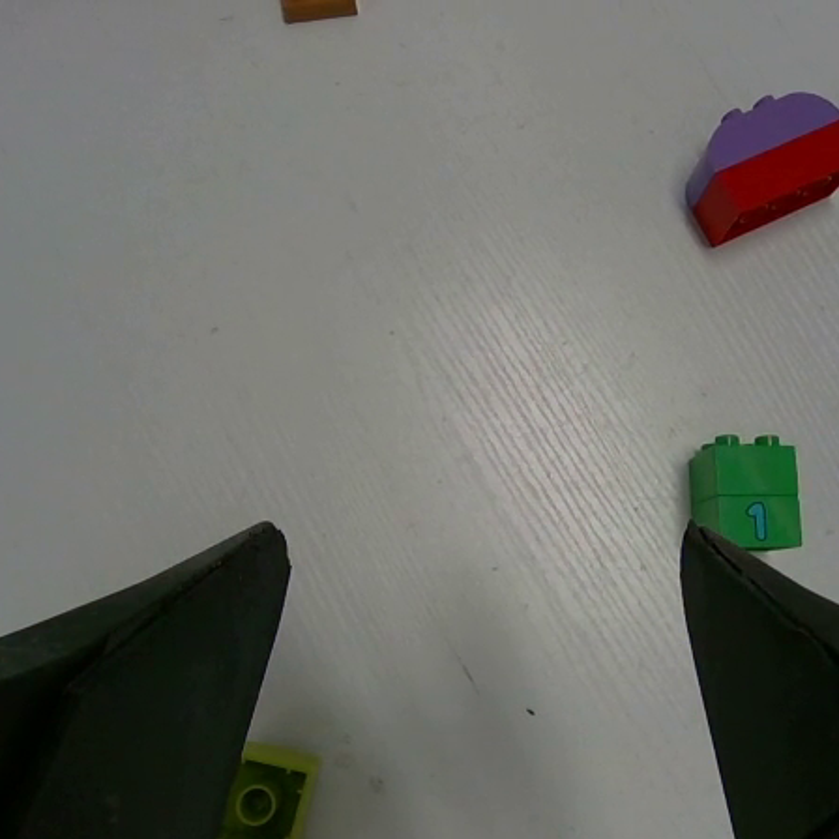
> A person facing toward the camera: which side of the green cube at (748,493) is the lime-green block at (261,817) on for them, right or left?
right
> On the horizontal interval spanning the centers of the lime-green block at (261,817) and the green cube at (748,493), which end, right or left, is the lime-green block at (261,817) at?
left
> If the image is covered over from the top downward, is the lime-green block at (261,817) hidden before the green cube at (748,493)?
no
